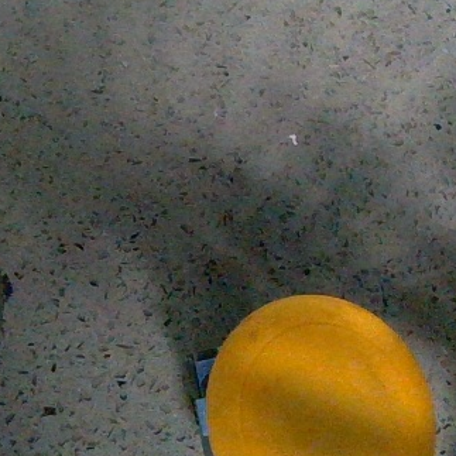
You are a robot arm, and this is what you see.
The side of the gripper that the yellow button at column 321, row 397 is on is the right.
